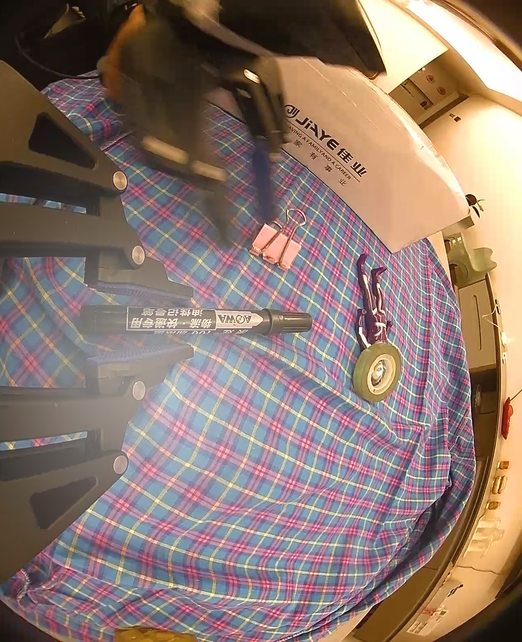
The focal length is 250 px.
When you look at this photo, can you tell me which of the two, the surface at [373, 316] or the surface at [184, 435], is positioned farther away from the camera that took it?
the surface at [373, 316]

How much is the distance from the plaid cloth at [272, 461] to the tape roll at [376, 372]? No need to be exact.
11 cm

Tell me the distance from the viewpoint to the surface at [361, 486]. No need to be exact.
16 cm

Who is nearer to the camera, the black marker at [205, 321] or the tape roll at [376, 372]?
the black marker

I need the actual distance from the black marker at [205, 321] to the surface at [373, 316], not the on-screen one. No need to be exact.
15 cm

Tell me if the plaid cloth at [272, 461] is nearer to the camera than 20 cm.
yep

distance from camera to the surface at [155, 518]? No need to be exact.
9 cm

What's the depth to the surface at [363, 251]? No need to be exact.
23 cm

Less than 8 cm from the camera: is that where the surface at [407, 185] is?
nope

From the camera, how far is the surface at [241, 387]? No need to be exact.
14 cm

